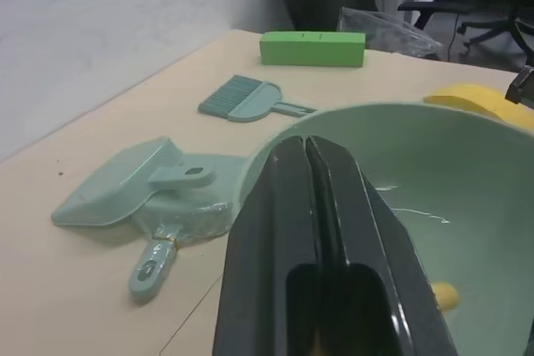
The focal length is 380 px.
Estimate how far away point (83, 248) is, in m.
0.376
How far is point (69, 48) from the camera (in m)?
0.556
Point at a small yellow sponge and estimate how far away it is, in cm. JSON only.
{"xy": [482, 100], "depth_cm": 48.9}
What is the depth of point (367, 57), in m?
0.707
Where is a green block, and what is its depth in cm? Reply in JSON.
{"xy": [282, 49], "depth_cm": 69.3}
